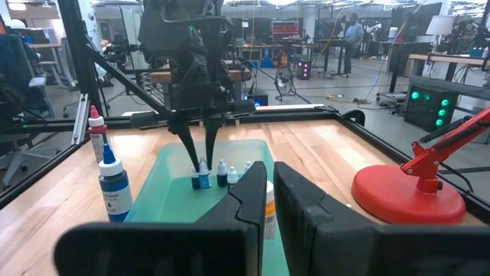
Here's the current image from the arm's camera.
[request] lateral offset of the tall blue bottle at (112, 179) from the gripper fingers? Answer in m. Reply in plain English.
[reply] The lateral shift required before the jaws line up with the tall blue bottle at (112, 179) is 0.161 meters left.
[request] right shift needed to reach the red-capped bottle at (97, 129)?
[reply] No.
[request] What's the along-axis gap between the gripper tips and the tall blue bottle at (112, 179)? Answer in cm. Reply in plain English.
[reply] Ignoring sideways offset, the tall blue bottle at (112, 179) is ahead of the fingertips along the gripper's axis by 15.0 centimeters.
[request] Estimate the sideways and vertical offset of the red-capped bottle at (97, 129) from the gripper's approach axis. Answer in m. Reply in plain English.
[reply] Aligning the claw with the red-capped bottle at (97, 129) in gripper coordinates takes 0.237 meters left and 0.064 meters down.
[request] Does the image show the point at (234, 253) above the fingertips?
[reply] No.
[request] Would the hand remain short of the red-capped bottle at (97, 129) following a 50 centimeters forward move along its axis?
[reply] No.
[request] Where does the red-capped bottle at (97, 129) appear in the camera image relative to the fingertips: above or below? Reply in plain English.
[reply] In the camera image, the red-capped bottle at (97, 129) is above the fingertips.
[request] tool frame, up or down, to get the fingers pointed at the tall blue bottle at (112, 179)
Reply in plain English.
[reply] To aim directly at the tall blue bottle at (112, 179), the end effector must shift, in its own frame, down.
